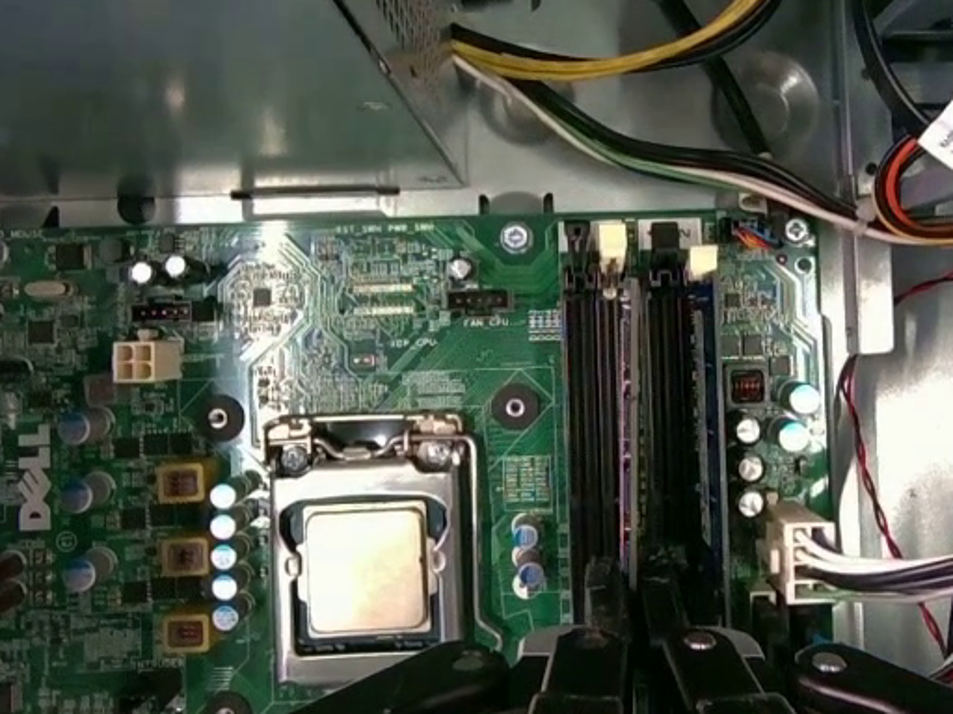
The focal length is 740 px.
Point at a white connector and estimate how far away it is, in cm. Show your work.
Location: (786, 519)
Edges: (796, 502), (796, 603)
Apparent size = 603 - 502 = 101 px
Physical size ≈ 2.3 cm
Distance from the camera = focal length × physical size / apparent size = 740 × 2.3 / 101 = 16.9 cm
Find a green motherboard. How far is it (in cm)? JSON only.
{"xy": [170, 359], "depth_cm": 18.1}
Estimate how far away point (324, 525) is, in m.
0.181
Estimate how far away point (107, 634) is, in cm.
18.4
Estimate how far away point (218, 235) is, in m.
0.188
